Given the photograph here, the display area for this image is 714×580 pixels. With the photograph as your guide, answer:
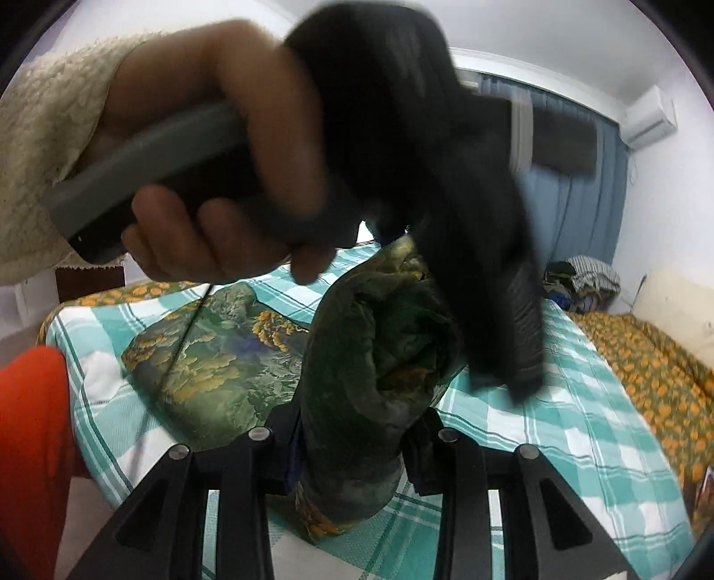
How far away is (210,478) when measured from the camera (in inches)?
2.46

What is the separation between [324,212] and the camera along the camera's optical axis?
77mm

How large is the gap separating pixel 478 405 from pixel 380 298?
41.8 centimetres

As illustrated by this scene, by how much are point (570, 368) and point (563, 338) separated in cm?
29.1

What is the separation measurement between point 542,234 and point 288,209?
2569 millimetres

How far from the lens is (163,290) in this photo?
0.516 meters

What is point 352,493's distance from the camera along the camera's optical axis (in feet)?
0.307

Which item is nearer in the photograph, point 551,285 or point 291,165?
point 291,165

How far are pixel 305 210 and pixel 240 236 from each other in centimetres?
2.3

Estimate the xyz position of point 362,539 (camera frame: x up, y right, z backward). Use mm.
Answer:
(-204, 9, -178)

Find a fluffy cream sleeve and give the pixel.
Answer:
(45, 156)

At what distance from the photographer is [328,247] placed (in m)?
0.088

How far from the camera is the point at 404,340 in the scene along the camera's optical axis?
0.079 meters

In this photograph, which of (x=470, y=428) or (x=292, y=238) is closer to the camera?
(x=292, y=238)

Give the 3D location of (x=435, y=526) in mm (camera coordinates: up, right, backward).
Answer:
(-214, 82, -196)

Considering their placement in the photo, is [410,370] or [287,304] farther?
[287,304]

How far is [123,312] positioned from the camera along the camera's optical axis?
39.3cm

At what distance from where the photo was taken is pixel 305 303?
0.644m
